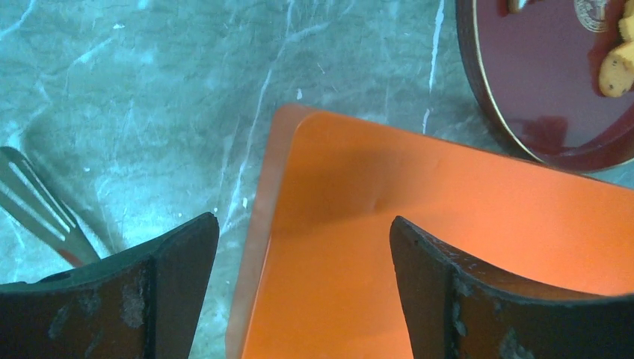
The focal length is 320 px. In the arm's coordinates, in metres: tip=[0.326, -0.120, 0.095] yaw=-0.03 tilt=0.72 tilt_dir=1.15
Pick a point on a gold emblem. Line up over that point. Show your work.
Gold emblem: pixel (591, 14)
Where the gripper would land: (300, 216)
Error right in the picture ≈ 0.262 m
Error up in the picture ≈ 0.126 m
Picture right, in the arm's axes = (cos(yaw), sin(yaw)) = (cos(-0.03), sin(-0.03)) = (1.000, -0.030)
Picture up, in the arm's axes = (-sin(yaw), cos(yaw)) = (0.030, 1.000)
Move = error right × picture right + error up × picture up = 0.262 × (1.000, -0.030) + 0.126 × (0.030, 1.000) = (0.266, 0.118) m
Target = tip + move = (0.326, -0.120) + (0.266, 0.118) = (0.592, -0.002) m
Length of the move = √(0.266² + 0.118²) = 0.291 m
Lined up to begin with (within 0.02 m)? 0.291 ≥ 0.02, so no
